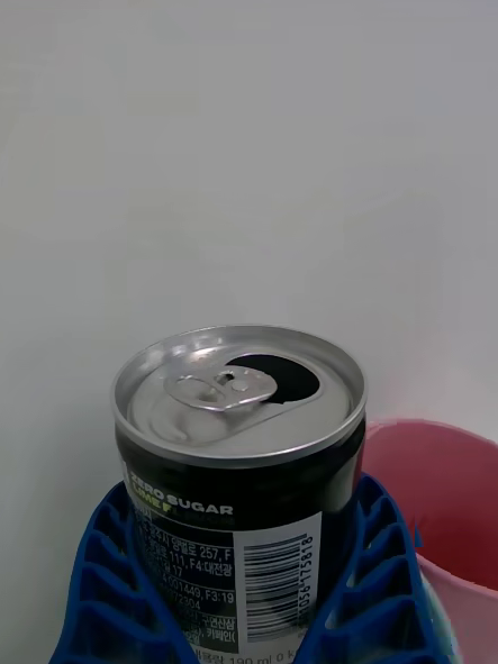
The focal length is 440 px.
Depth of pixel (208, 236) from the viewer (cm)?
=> 20.1 cm
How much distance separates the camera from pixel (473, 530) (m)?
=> 0.398 m
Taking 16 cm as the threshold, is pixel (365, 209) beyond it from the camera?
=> Yes
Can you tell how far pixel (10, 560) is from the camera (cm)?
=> 21.3 cm
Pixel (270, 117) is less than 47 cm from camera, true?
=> Yes
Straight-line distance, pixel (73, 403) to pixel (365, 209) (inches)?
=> 7.4 in
